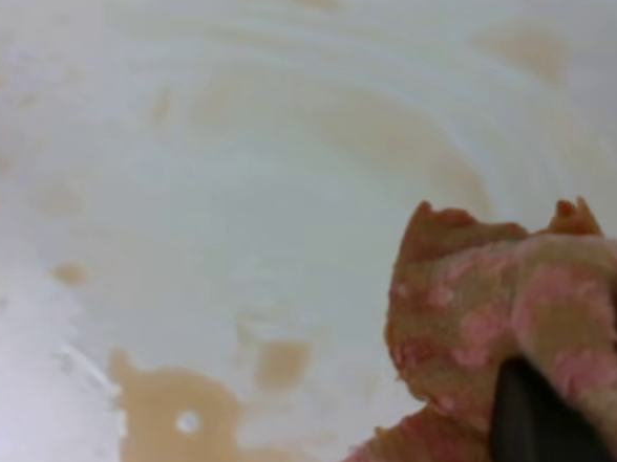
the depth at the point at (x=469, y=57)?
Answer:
0.242 m
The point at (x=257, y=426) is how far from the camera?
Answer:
0.250 m
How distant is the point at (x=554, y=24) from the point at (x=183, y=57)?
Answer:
0.141 m
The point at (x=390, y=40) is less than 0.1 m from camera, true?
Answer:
no
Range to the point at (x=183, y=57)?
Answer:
0.255 m
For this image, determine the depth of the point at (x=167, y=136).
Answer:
0.256 m
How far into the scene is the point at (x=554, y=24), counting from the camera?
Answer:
0.240 m
